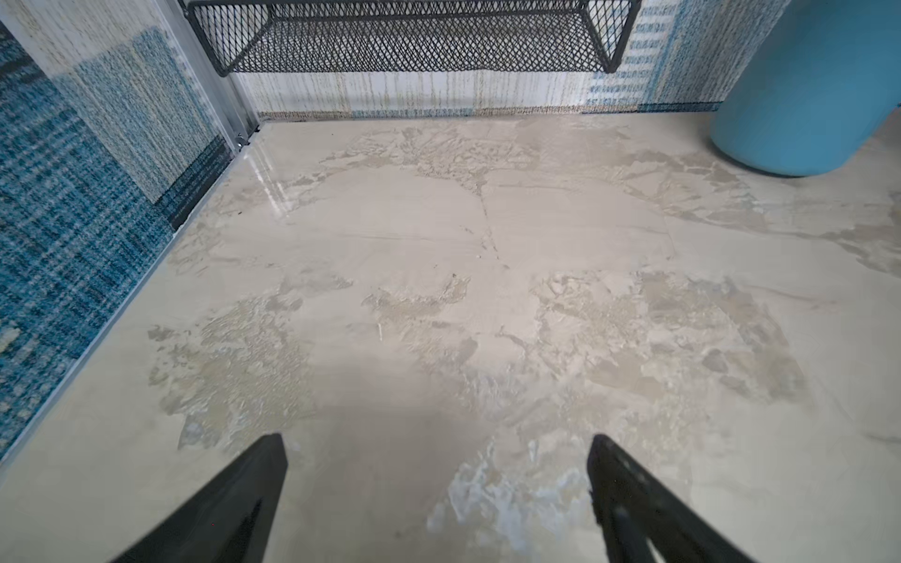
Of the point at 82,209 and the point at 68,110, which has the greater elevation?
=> point at 68,110
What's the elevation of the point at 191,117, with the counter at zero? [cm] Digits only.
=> 1.7
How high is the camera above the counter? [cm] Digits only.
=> 17.5
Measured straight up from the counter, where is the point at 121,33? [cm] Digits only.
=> 10.1
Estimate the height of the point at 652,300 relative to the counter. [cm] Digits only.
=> 0.0
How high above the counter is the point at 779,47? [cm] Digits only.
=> 8.1
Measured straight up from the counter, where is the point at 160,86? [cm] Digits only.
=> 5.6
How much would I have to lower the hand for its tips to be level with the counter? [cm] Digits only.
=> 7.0
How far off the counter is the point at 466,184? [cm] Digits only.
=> 0.0
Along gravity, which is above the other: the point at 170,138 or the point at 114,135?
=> point at 114,135
